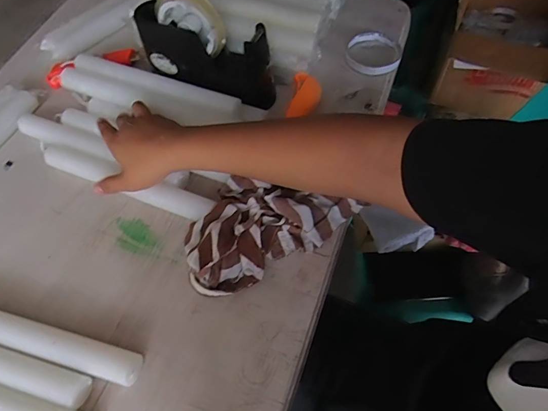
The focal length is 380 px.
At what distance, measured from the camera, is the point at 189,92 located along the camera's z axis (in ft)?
1.630

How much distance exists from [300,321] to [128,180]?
236 mm

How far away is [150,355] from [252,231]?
0.161 meters

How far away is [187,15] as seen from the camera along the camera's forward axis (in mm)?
489

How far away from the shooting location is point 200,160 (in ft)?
1.261

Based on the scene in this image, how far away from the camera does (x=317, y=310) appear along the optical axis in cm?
40.2

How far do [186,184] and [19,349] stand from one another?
236 millimetres

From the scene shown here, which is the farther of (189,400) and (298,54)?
(298,54)

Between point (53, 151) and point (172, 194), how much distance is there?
182mm

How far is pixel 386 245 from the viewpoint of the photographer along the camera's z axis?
663mm

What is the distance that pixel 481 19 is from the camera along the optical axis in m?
1.150

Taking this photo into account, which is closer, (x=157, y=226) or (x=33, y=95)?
(x=157, y=226)

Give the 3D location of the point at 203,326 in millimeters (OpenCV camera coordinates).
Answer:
(-72, 124, 388)

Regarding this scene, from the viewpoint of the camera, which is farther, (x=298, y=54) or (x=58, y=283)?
(x=298, y=54)

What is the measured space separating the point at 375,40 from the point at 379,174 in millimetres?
343

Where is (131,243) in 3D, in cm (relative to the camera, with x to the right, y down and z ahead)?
(-16.5, 4.5, 44.4)

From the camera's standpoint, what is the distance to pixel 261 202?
0.429 metres

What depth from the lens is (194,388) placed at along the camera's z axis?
36.0cm

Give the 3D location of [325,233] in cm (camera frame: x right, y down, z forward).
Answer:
(5.8, 3.2, 43.1)

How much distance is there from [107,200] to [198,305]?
18.1 cm

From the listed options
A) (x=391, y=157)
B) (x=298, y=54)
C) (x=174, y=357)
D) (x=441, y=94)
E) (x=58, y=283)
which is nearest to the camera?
(x=391, y=157)

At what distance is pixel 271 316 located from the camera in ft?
1.282

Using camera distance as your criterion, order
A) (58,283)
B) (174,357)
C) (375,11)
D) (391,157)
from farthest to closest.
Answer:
(375,11) → (58,283) → (174,357) → (391,157)
